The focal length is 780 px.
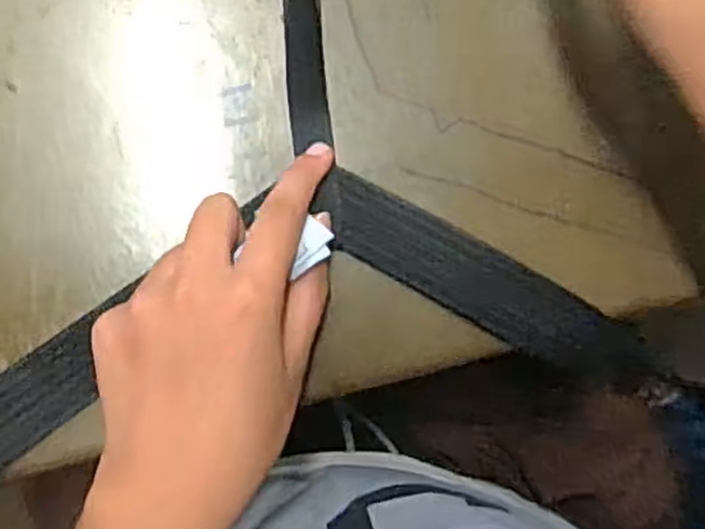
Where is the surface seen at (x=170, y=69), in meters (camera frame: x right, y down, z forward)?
(-0.078, -0.084, 0.322)

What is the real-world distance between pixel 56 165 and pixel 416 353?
172 millimetres

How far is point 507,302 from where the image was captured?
342 millimetres

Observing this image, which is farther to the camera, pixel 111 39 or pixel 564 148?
pixel 564 148

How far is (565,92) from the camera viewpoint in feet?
1.147

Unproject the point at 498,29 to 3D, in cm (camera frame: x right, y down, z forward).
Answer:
(6.5, -10.6, 34.6)

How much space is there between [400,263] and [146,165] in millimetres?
116

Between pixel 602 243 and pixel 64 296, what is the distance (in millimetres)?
231

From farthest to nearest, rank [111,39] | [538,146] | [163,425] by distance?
[538,146]
[111,39]
[163,425]

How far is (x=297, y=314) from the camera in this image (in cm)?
30.7

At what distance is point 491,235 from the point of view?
348mm

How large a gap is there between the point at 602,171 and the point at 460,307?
0.287ft

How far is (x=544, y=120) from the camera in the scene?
0.348 metres

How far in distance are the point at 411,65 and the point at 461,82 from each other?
0.92 inches

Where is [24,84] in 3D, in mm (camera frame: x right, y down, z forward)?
(-138, -76, 312)

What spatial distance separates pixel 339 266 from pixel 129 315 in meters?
0.093

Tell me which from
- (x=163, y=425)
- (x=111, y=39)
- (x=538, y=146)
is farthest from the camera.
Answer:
(x=538, y=146)

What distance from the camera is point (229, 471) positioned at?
0.277 metres

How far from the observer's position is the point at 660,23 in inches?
9.96

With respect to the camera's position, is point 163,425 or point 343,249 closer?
point 163,425

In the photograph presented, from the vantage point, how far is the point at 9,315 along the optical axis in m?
0.318

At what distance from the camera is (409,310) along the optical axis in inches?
13.38
